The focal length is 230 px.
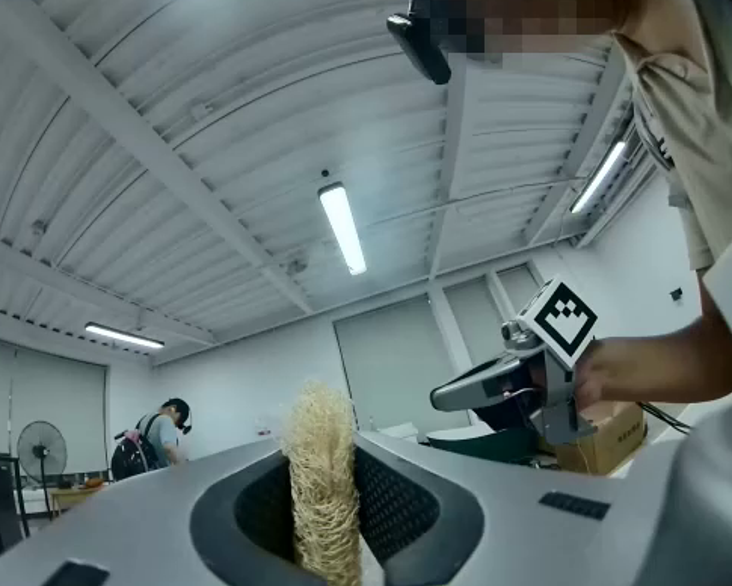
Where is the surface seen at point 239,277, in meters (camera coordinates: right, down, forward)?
(-1.481, -0.214, 2.419)

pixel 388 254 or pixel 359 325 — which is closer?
pixel 388 254

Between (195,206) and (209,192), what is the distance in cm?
18.7

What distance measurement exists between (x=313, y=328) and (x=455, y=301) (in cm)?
226.1

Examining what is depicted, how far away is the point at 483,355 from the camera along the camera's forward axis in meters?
3.08

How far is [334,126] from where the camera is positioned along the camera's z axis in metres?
1.36

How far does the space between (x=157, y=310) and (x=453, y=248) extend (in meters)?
4.29

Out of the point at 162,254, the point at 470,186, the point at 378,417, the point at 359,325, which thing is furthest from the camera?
the point at 359,325

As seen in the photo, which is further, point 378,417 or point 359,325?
point 359,325

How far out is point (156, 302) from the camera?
7.198 feet

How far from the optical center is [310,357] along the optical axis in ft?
10.85

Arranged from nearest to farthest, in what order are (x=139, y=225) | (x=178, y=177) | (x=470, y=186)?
(x=178, y=177) < (x=139, y=225) < (x=470, y=186)

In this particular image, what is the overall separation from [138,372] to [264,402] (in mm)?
2912

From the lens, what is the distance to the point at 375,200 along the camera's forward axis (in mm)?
2086

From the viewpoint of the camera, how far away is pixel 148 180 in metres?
1.08

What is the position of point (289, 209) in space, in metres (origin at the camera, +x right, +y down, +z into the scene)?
(-0.647, -0.742, 1.855)

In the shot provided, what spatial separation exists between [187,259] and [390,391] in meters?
3.05

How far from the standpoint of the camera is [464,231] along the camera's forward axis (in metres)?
2.96

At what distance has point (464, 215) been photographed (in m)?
2.64

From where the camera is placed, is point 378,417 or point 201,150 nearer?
point 201,150

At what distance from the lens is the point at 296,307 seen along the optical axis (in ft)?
11.26

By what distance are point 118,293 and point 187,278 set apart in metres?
0.96

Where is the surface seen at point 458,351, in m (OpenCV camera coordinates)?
(1.296, 0.783, 3.054)
